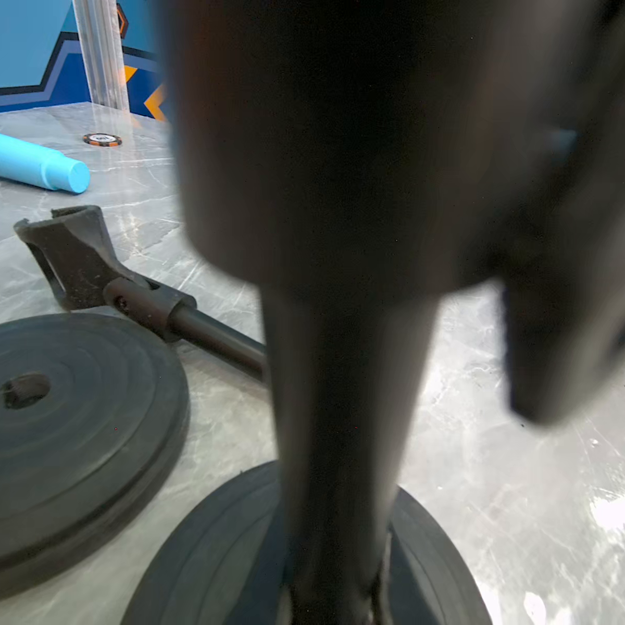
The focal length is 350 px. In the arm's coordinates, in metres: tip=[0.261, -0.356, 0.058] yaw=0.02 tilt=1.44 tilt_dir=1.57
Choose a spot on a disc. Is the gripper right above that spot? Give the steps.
Disc: pixel (15, 444)
Going straight down, the gripper lands at: (308, 580)
Gap right in the picture: about -0.104 m
Gap up in the picture: about 0.023 m
Picture right, in the arm's axes = (cos(yaw), sin(yaw)) = (cos(0.02), sin(0.02)) = (1.000, 0.020)
Picture up, in the arm's axes = (-sin(yaw), cos(yaw)) = (-0.020, 1.000)
Move = gap right * picture right + gap up * picture up = -0.104 * (1.000, 0.020) + 0.023 * (-0.020, 1.000) = (-0.104, 0.021) m
Goal = tip + move = (0.261, -0.356) + (-0.104, 0.021) = (0.157, -0.335) m
Length of the move = sqrt((-0.104)^2 + 0.021^2) = 0.106 m
Lined up (within 0.02 m)? 0.106 >= 0.02, so no
